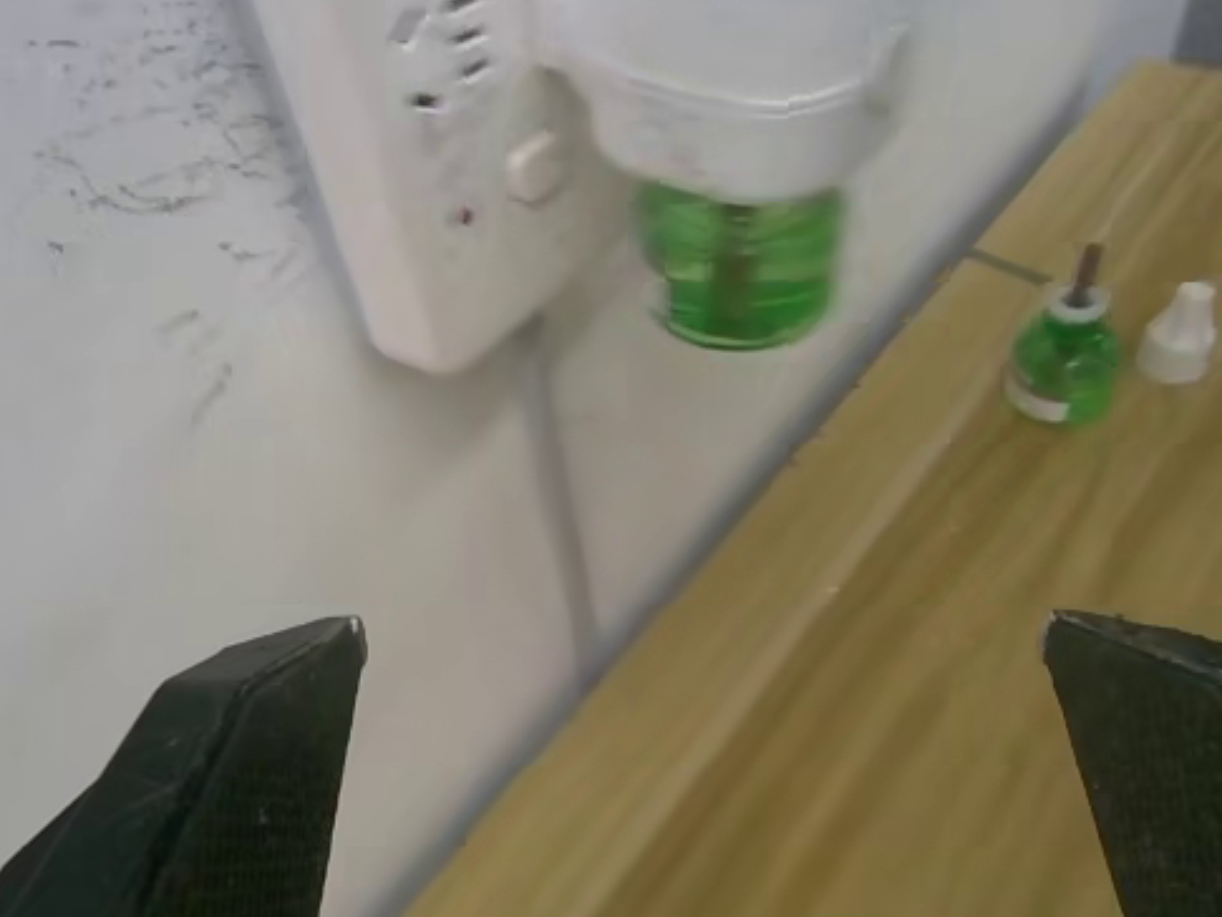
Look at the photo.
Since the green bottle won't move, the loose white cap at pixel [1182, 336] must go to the left in the image to meet it.
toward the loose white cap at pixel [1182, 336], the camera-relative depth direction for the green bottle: farther
